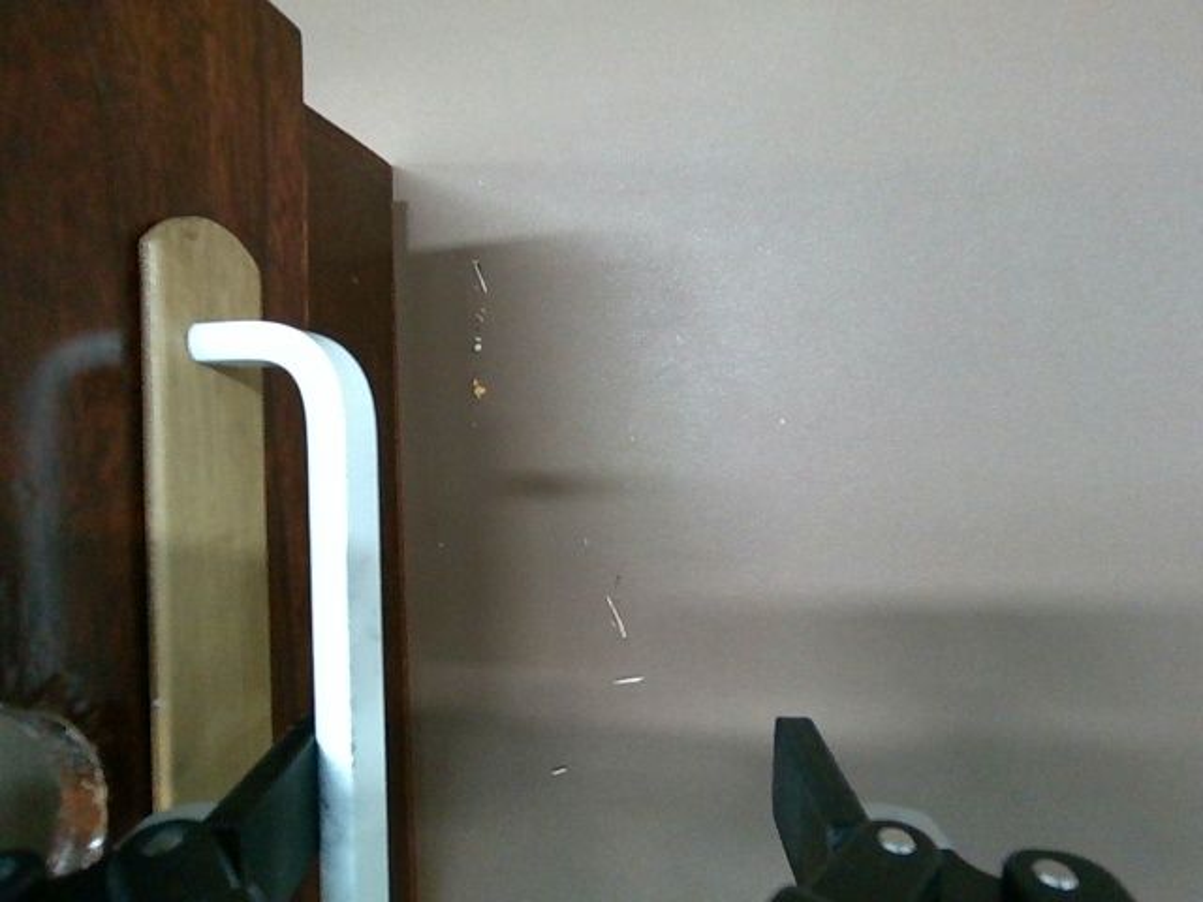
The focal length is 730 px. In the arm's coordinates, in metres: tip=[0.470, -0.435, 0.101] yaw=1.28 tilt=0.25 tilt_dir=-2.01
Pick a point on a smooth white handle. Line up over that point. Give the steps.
Smooth white handle: pixel (335, 395)
Going straight down, the gripper lands at: (655, 609)
Error right in the image ~ -0.029 m
Error up in the image ~ 0.077 m
Image right, in the arm's axes = (cos(yaw), sin(yaw)) = (cos(1.28), sin(1.28)) = (0.287, 0.958)
Image up, in the arm's axes = (-sin(yaw), cos(yaw)) = (-0.958, 0.287)
Move = error right * image right + error up * image up = -0.029 * (0.287, 0.958) + 0.077 * (-0.958, 0.287) = (-0.082, -0.006) m
Target = tip + move = (0.470, -0.435) + (-0.082, -0.006) = (0.388, -0.441) m
Length of the move = sqrt((-0.082)**2 + (-0.006)**2) = 0.082 m
Lined up to begin with (within 0.02 m)? 0.082 >= 0.02, so no
